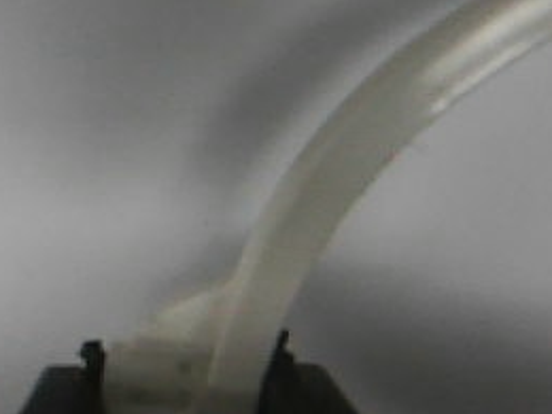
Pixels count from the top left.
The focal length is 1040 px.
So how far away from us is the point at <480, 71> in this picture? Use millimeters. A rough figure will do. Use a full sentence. The point at <480, 71> has a depth from the camera of 115 mm.
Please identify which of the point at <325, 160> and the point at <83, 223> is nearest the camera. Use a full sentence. Comparing how far the point at <325, 160> and the point at <83, 223> are from the camera, the nearer is the point at <325, 160>.
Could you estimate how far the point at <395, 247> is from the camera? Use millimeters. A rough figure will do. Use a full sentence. The camera is separated from the point at <395, 247> by 169 mm.
